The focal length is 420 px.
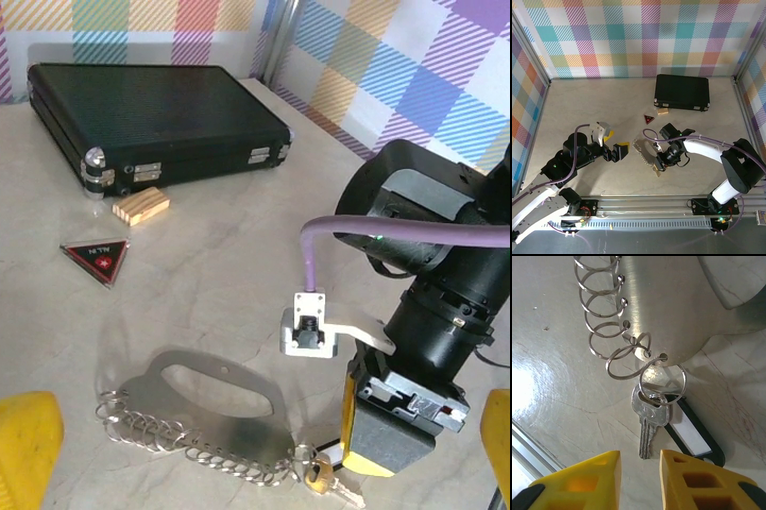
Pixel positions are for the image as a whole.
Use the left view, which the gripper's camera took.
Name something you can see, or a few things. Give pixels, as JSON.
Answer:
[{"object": "keyring", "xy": [220, 420]}]

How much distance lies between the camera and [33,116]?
55.6 centimetres

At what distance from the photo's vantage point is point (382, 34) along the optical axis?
738 mm

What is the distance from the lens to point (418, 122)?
2.450ft

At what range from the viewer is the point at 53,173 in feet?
1.610

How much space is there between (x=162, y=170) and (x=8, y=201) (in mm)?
165

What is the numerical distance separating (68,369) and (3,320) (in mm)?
72

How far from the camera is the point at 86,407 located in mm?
323

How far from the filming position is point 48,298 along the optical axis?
1.242ft

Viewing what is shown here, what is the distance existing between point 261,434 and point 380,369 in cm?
14.7

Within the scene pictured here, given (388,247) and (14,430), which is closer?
(14,430)

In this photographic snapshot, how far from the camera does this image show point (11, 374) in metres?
0.324

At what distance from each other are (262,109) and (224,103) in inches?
2.32

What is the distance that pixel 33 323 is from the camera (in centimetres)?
35.8

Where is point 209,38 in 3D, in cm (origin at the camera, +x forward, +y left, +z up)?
(76.5, 8.5, 39.7)

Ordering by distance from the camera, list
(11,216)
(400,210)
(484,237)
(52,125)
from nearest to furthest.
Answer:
1. (484,237)
2. (400,210)
3. (11,216)
4. (52,125)

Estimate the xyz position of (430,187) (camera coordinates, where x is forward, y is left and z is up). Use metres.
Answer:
(0.224, -0.095, 0.037)

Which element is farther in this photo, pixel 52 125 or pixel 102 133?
pixel 52 125
